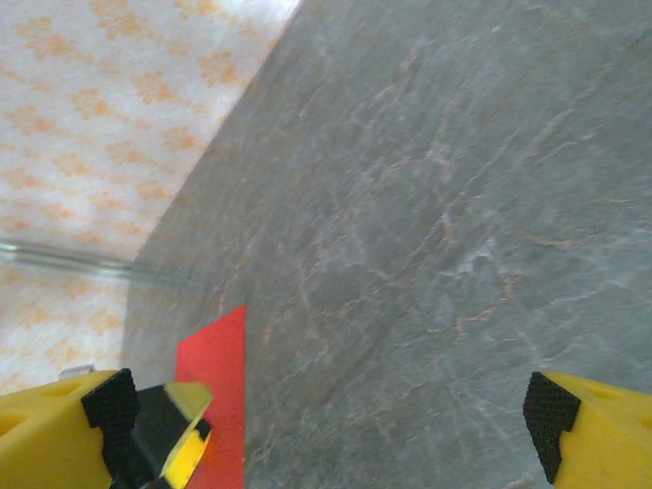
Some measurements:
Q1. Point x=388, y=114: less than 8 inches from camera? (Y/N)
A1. N.

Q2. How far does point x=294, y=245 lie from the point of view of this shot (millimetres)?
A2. 341 millimetres.

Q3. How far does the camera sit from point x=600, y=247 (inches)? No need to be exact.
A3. 6 inches.

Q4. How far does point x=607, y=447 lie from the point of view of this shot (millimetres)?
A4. 68 millimetres.

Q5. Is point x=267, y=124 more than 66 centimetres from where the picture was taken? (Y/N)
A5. N.

